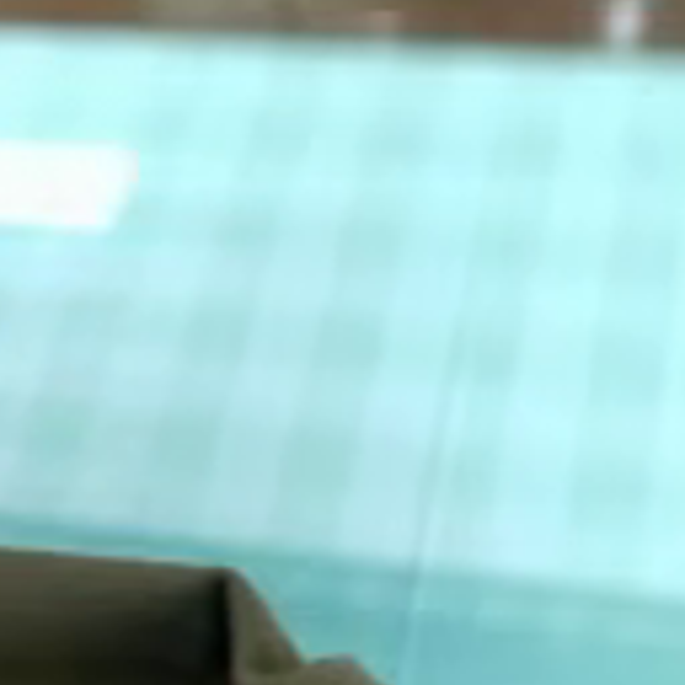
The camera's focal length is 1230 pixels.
Prompt: Need depth of the surface at (x=478, y=478) from the camera. Give it in cm. Return JSON.
Response: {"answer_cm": 65.7}

Prompt: How far off is the surface at (x=222, y=232) from whoever took this picture? Give it in cm. Return JSON.
Response: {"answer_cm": 76.7}

Prompt: distance from camera to the surface at (x=607, y=302)? Give it in cm. Return JSON.
Response: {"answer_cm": 70.6}

Prompt: How far is the surface at (x=425, y=184) from me, looking through this camera? Give it in cm. Return JSON.
Response: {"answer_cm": 76.4}

Prompt: How far does the camera sit from the surface at (x=329, y=511)? Give it in cm. Return JSON.
Response: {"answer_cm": 65.9}

